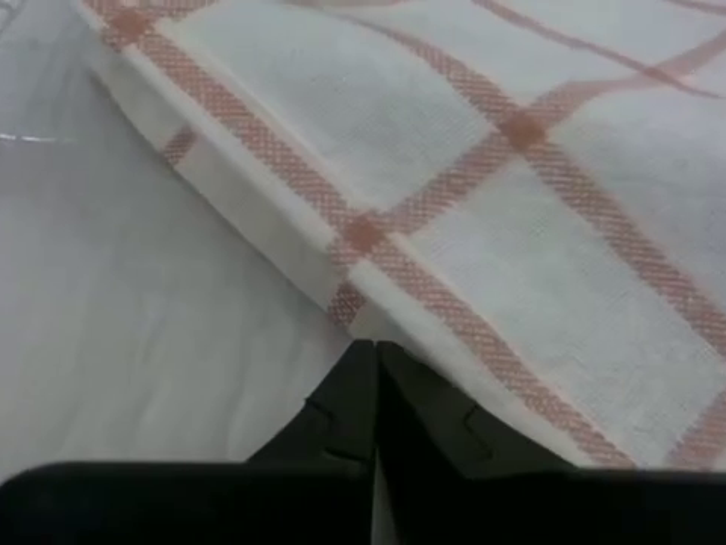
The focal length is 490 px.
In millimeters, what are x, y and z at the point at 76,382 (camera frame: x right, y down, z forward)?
(-60, 23, 99)

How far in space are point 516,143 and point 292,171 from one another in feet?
0.174

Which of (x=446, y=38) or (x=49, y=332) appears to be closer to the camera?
(x=49, y=332)

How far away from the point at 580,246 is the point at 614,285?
0.011m

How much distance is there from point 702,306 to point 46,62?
184 millimetres

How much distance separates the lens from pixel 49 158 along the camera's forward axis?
12.3cm

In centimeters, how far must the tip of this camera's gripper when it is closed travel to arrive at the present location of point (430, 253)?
2.6

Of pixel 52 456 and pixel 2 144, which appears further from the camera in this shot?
pixel 2 144

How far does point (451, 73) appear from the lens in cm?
12.2

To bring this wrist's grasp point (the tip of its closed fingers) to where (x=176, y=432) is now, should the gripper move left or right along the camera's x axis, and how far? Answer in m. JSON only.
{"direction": "left", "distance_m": 0.041}

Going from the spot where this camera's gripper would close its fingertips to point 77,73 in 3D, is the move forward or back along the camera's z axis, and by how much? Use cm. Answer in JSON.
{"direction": "forward", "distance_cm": 2.7}

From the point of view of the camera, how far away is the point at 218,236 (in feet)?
0.379

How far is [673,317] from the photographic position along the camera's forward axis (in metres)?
0.112

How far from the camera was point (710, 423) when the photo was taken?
0.104 m

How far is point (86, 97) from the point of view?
133 millimetres

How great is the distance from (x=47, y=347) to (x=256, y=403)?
0.156 ft

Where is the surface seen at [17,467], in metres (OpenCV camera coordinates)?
(-0.068, 0.038, 0.091)

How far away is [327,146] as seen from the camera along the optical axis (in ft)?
0.384

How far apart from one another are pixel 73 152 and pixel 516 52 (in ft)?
0.394

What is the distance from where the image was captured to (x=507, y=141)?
0.118 metres

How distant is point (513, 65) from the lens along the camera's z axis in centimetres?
12.8

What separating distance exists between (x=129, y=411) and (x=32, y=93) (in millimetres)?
98

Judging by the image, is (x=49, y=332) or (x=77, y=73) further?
(x=77, y=73)

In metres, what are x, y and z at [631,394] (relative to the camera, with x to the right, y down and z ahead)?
(0.056, 0.025, 0.105)

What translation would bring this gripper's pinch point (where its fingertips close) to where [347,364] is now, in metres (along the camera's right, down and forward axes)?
(-0.006, -0.002, -0.019)
